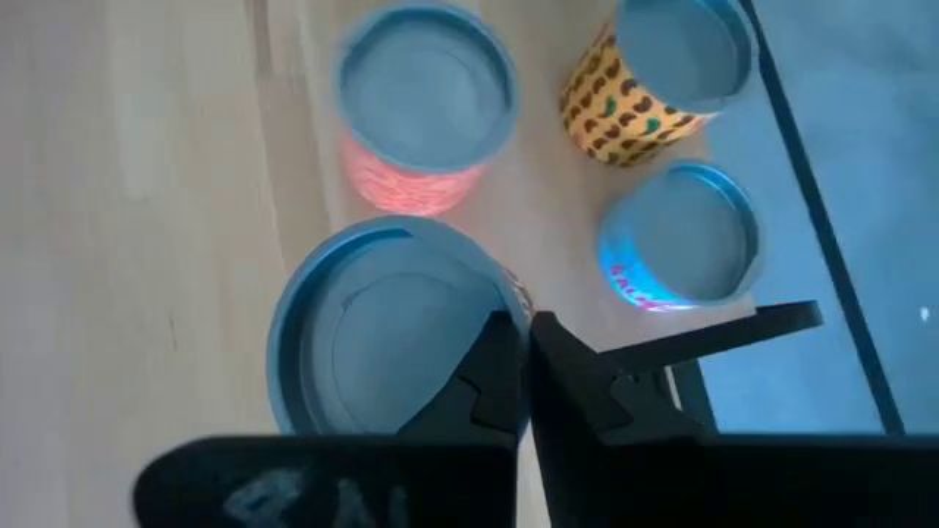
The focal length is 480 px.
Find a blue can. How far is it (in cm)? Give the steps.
Position in the image: (680, 242)
Edge pixels: (617, 292), (749, 199)
Size in the image = √((749 - 617)² + (292 - 199)²) = 161 px
Real size ≈ 7.0 cm
Depth = focal length · real size / size in the image = 480 · 7.0 / 161 = 20.9 cm
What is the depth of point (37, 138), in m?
0.32
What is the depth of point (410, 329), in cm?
11.8
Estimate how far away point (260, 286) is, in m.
0.33
